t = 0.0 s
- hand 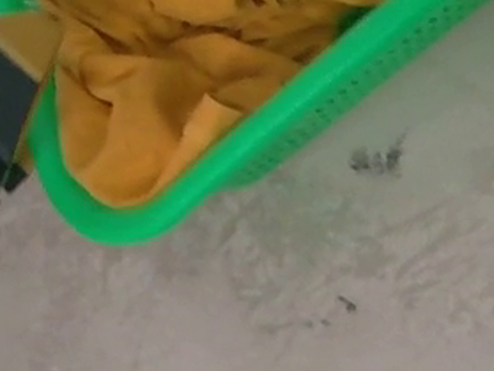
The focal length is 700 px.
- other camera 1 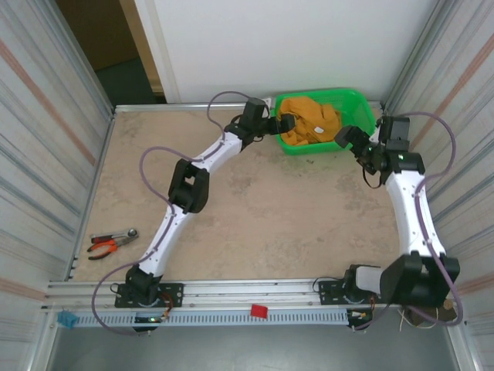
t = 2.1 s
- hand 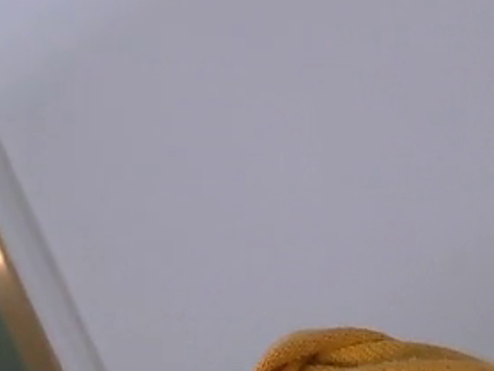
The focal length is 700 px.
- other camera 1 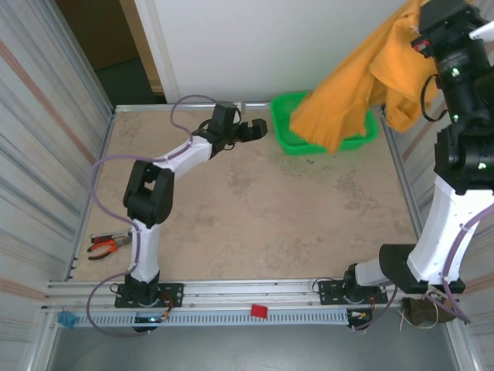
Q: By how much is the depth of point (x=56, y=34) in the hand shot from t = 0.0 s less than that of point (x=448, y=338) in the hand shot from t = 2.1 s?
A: 0.344 metres.
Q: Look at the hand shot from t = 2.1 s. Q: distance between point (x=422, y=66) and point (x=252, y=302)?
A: About 0.302 metres.
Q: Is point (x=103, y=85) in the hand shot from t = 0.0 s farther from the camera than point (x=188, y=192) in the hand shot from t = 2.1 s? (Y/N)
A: N.
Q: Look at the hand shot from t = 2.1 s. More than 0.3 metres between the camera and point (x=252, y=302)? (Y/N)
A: Y.
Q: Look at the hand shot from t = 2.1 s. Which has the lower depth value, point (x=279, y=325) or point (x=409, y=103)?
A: Point (x=409, y=103).
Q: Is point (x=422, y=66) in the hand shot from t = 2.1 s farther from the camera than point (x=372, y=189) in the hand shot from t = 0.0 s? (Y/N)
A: Y.
